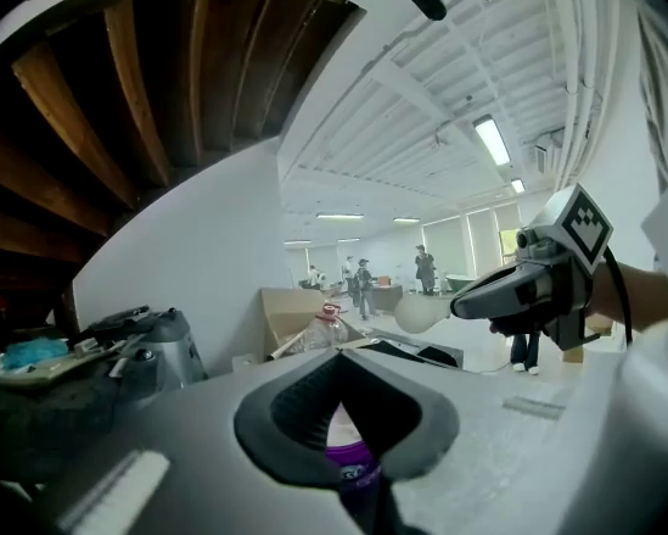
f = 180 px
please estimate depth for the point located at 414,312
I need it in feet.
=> ~0.6 ft
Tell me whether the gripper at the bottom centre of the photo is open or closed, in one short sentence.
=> The gripper is open, with a visible gap between its jaws.
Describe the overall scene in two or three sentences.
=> This is a wide-angle view of a large, bright room with white walls, a white ceiling and several people standing in the background. A cardboard box and assorted clutter sit nearby, and dark wooden beams show at the upper left. On the right, an arm reaches in beside a grey and black device with a black and white pixel-like marker.
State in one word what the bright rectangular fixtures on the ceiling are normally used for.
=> Lighting
